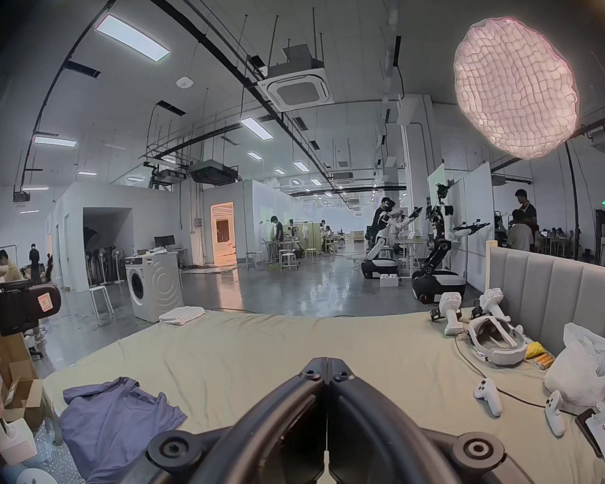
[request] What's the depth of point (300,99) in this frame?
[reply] About 3257 millimeters
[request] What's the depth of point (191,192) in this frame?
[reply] About 7315 millimeters
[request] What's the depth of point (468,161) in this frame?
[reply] About 5378 millimeters
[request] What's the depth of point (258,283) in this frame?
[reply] About 4584 millimeters
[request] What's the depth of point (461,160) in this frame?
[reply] About 5451 millimeters
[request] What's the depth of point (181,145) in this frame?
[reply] About 5214 millimeters
